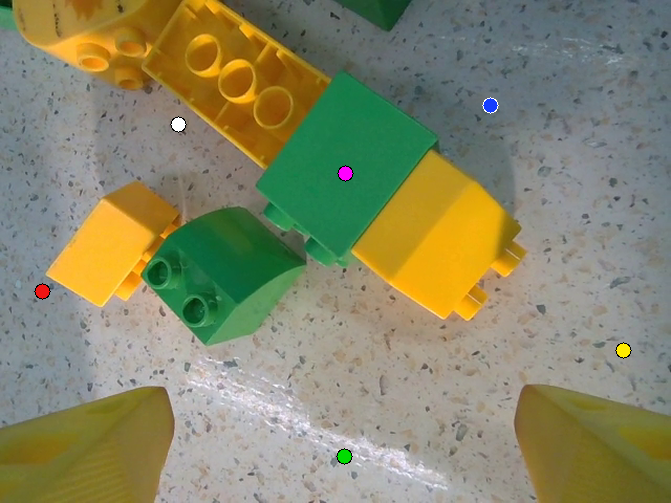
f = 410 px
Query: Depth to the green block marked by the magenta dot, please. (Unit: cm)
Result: Roughly 10.2 centimeters from the viewpoint.
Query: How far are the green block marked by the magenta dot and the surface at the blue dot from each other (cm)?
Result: I'd say 5.5 centimeters.
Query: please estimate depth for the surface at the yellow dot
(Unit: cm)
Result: Estimated at 11.1 centimeters.
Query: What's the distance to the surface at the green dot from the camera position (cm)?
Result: Roughly 13.2 centimeters.
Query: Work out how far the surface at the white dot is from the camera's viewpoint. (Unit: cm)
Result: 15.5 centimeters or so.
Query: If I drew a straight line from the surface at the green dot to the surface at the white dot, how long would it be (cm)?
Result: About 13.3 centimeters.
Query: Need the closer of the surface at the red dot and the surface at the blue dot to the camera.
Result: the surface at the blue dot
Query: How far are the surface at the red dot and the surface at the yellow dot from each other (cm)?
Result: The distance is about 21.2 centimeters.
